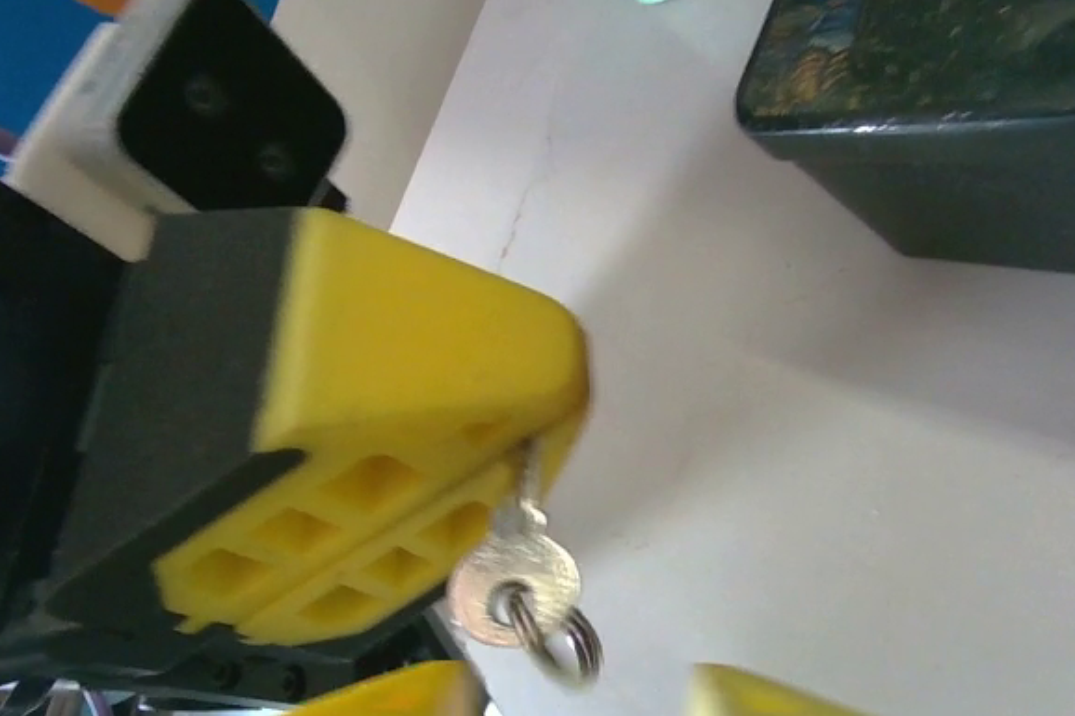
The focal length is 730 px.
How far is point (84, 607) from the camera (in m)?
0.087
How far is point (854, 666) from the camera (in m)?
0.220
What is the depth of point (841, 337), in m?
0.252
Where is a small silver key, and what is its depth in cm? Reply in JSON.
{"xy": [519, 556], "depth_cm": 10.2}
